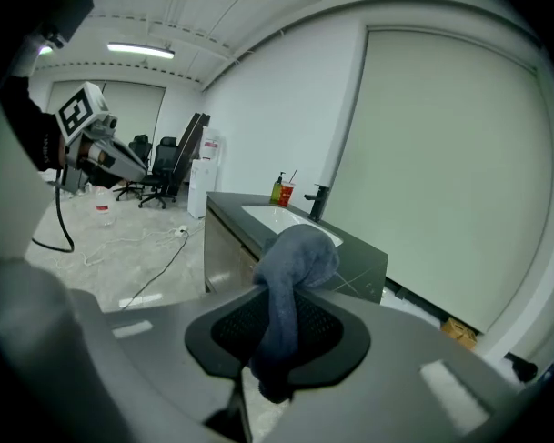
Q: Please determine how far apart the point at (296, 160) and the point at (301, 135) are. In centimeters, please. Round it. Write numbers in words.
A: Eighteen centimetres
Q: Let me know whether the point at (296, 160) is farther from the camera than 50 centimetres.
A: Yes
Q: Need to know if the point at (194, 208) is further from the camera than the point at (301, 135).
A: Yes
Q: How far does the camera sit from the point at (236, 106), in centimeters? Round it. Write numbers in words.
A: One hundred forty-four centimetres
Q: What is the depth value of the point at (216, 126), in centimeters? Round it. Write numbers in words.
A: One hundred eighty-eight centimetres
